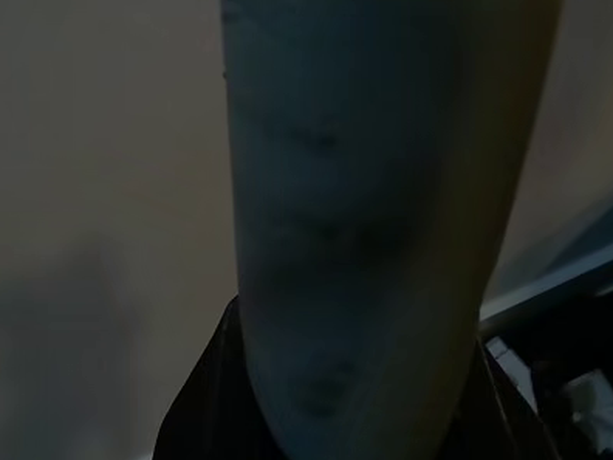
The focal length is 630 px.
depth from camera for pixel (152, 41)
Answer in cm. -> 27.3
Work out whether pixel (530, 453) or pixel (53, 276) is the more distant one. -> pixel (53, 276)
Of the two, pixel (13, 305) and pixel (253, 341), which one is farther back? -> pixel (13, 305)
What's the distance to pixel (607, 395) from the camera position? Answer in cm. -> 66.7
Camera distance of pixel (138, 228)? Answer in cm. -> 36.6
